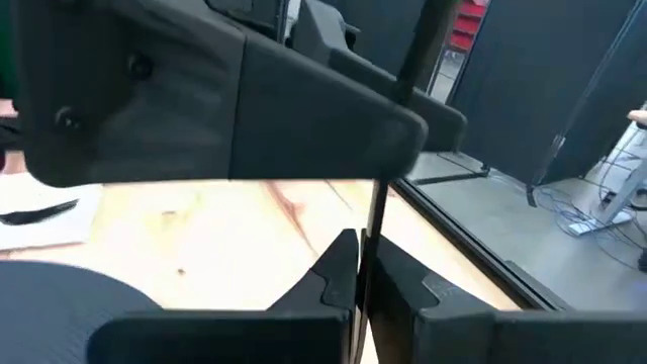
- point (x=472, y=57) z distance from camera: 2547 mm
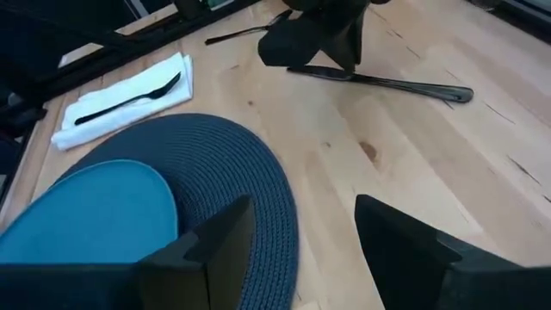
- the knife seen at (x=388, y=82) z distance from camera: 326 mm
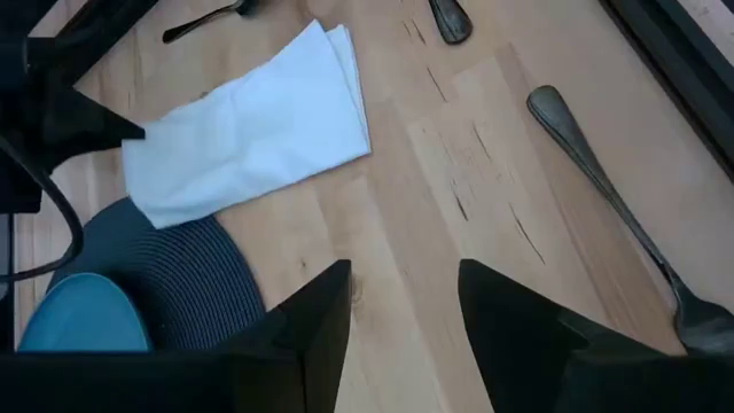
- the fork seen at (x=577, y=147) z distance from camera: 216 mm
